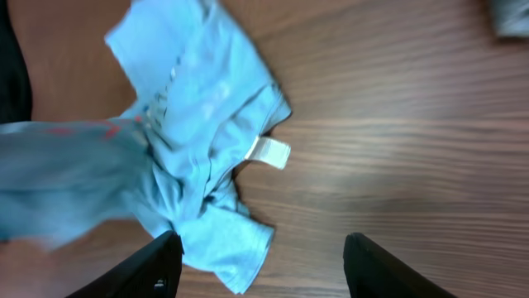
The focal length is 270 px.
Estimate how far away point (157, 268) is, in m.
0.075
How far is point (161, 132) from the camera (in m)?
0.302
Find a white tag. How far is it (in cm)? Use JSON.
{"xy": [269, 151], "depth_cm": 29.6}
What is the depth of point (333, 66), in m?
0.271
